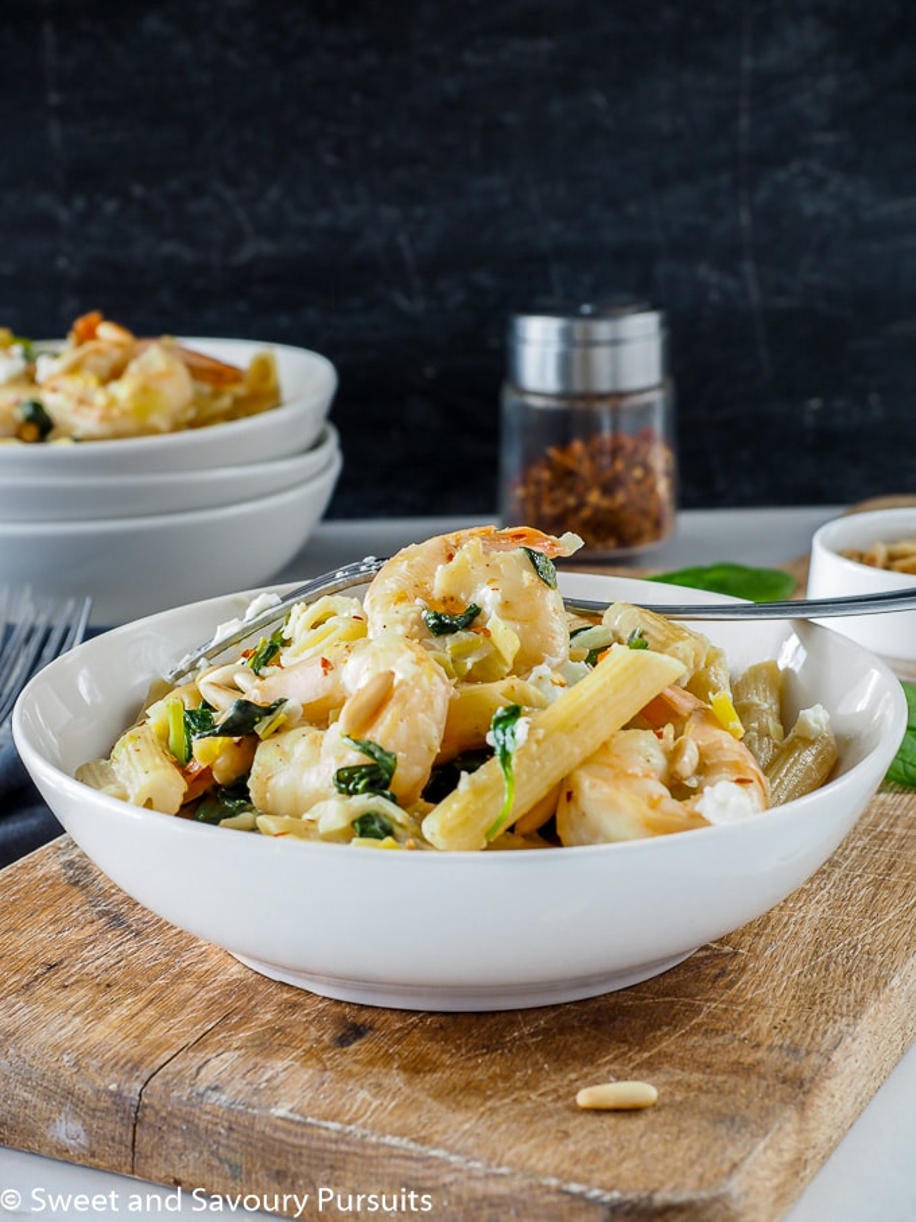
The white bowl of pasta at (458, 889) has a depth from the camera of 437 mm.
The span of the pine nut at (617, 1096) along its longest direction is 16 mm.
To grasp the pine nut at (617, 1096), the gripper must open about 5 mm.
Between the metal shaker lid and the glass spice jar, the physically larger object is the glass spice jar.
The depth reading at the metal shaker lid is 829 mm.
